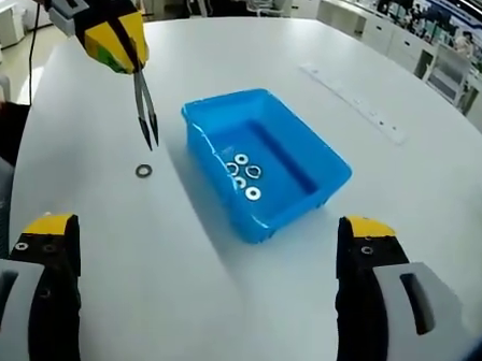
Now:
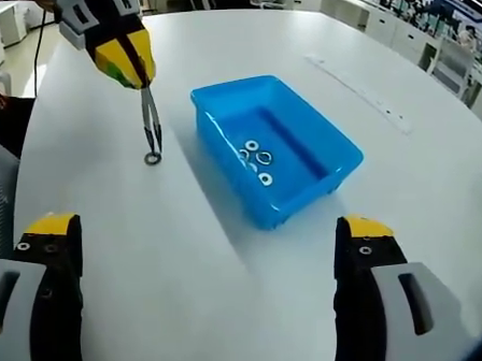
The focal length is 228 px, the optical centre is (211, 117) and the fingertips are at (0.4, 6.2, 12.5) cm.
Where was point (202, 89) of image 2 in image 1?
[194, 103]
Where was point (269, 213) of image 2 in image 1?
[256, 228]
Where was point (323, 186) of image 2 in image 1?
[311, 200]
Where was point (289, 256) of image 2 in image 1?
[277, 268]
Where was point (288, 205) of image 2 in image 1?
[276, 219]
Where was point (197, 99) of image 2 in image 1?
[188, 113]
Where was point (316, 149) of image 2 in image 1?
[306, 164]
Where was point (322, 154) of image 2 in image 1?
[311, 168]
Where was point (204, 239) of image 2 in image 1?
[193, 251]
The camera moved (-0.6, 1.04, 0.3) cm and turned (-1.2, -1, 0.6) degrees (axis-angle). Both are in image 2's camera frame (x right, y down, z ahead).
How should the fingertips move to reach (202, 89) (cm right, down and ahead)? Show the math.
In image 1: (194, 103)
Lens distortion: small
With the camera's turn undone = (194, 103) rotated by (1.2, 1, -0.6) degrees = (198, 98)
Parallax in y = 98 - 89 = 9 px, too small to triangulate
Estimated depth ≈ 26.1 cm
Right of the camera = (x - centre x) × depth / focal length = (202 - 211) × 26.1 / 228 = -1.0 cm
Down from the camera = (y - centre y) × depth / focal length = (89 - 117) × 26.1 / 228 = -3.2 cm
From the fingertips = (right, down, depth) - fingertips = (-1.0, -3.2, 26.1) - (0.4, 6.2, 12.5) = (-1.4, -9.4, 13.6) cm
Between the fingers? no
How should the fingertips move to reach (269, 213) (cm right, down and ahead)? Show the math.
In image 1: (256, 228)
Lens distortion: too large to triangulate
Estimated depth ≈ 16.0 cm
Right of the camera ≈ 4.5 cm
Down from the camera ≈ 7.4 cm
From the fingertips = (right, down, depth) - fingertips = (4.5, 7.4, 16.0) - (0.4, 6.2, 12.5) = (4.1, 1.2, 3.5) cm
Between the fingers? no
